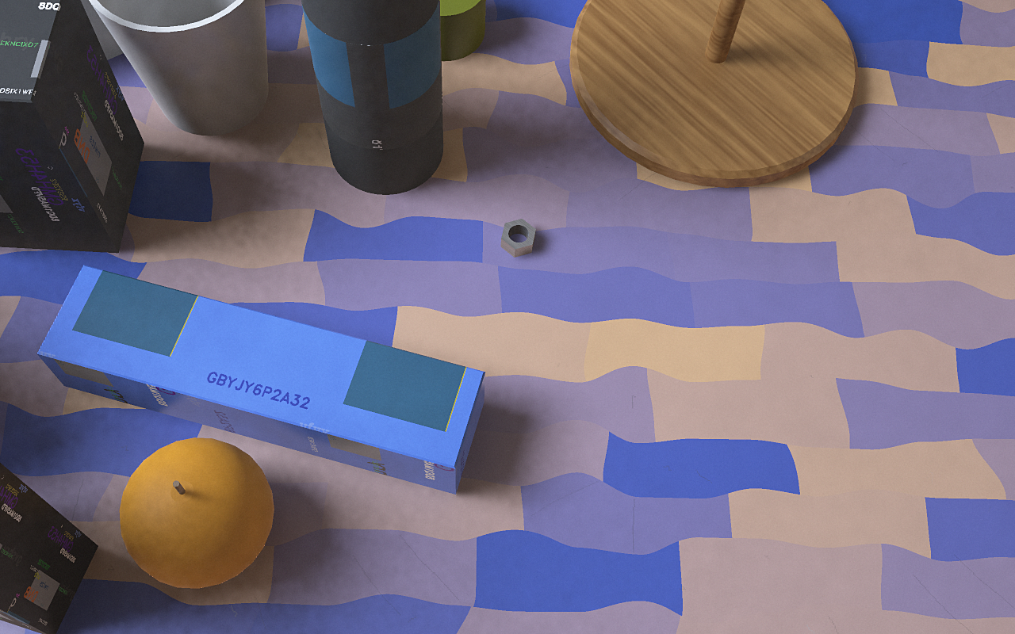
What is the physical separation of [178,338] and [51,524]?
96 mm

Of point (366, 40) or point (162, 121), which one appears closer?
point (366, 40)

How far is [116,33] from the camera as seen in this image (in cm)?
49.4

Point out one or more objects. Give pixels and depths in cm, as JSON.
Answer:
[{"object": "box", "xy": [266, 378], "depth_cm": 46.6}]

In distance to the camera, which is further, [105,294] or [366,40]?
[105,294]

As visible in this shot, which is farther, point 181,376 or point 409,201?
point 409,201

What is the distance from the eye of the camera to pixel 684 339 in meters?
0.524

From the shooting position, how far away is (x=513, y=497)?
1.591ft

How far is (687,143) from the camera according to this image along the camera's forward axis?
1.837 feet

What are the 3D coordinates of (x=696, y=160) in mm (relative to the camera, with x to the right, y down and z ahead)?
(98, -81, 555)

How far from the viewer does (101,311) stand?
1.566 ft

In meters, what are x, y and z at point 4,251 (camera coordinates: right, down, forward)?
(-0.250, -0.033, 0.532)

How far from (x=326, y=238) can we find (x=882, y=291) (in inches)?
11.13

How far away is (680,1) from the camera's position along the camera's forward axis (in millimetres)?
604

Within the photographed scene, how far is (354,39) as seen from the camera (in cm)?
45.0

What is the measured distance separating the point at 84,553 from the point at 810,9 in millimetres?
470

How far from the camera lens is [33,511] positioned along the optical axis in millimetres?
401

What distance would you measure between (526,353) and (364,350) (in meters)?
0.085
